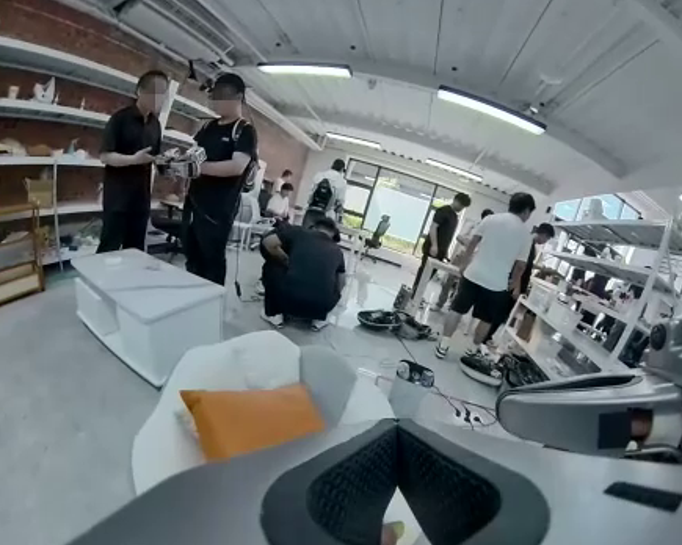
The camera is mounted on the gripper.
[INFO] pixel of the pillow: (251, 418)
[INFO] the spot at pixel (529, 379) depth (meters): 1.54
